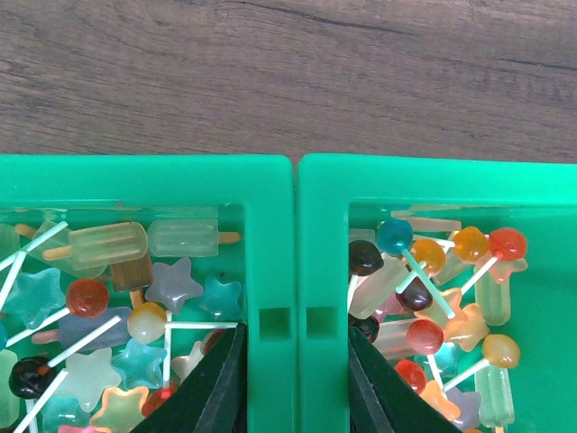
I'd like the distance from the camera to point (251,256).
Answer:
7.2 cm
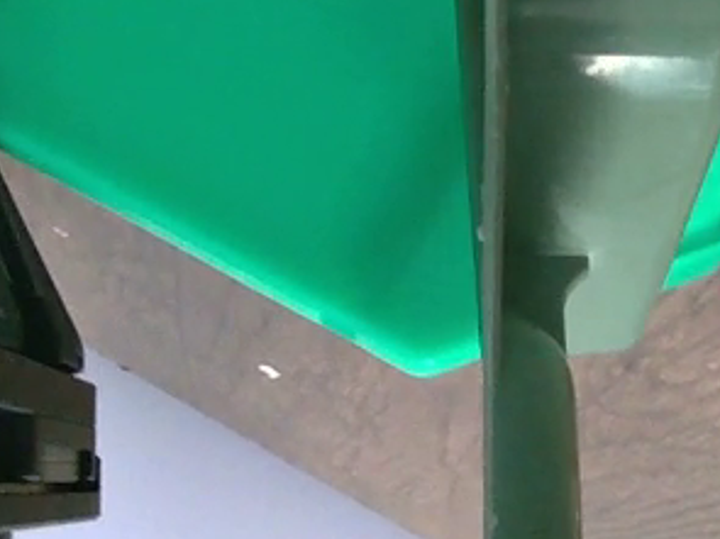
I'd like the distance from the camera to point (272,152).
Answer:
17.1 cm
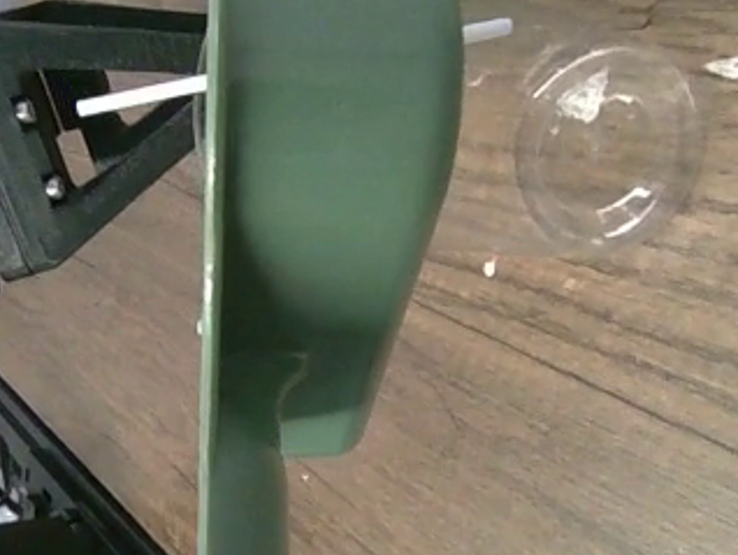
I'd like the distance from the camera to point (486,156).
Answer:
31.5 cm
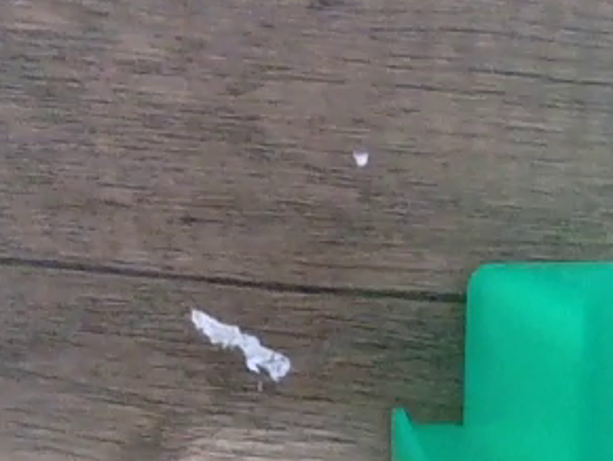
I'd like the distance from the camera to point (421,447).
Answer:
10.0 cm
